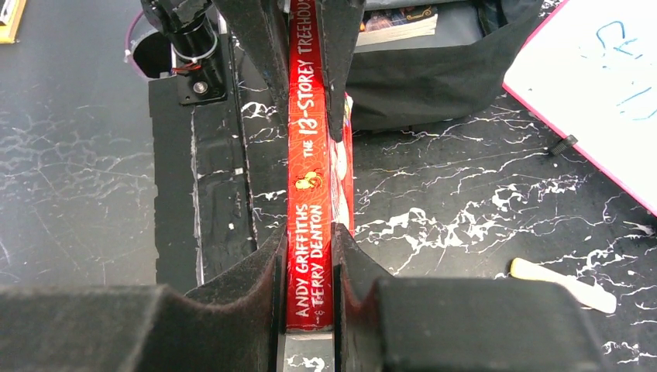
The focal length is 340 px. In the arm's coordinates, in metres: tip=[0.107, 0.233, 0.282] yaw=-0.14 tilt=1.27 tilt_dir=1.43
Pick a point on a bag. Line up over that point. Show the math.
Bag: pixel (425, 79)
Going straight down, the gripper lands at: (311, 229)
Offset right in the image ≈ 0.118 m
Offset up in the image ≈ 0.212 m
Image right, in the arm's axes = (cos(yaw), sin(yaw)) = (cos(-0.14), sin(-0.14)) = (0.990, -0.140)
Image up, in the arm's axes = (-sin(yaw), cos(yaw)) = (0.140, 0.990)
Move = offset right × image right + offset up × image up = 0.118 × (0.990, -0.140) + 0.212 × (0.140, 0.990) = (0.146, 0.193) m
Goal = tip + move = (0.107, 0.233) + (0.146, 0.193) = (0.253, 0.426) m
Length of the move = √(0.146² + 0.193²) = 0.242 m
Already lined up (within 0.02 m)? 0.242 ≥ 0.02, so no
